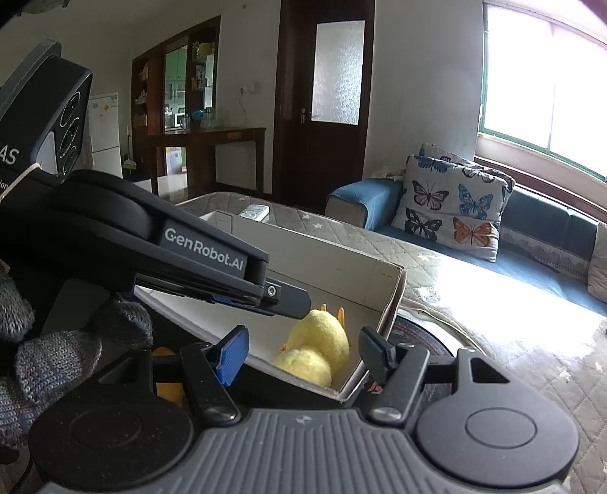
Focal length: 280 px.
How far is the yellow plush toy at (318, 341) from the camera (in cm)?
22.3
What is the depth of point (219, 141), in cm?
199.9
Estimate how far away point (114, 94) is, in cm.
282.8
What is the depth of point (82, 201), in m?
0.060
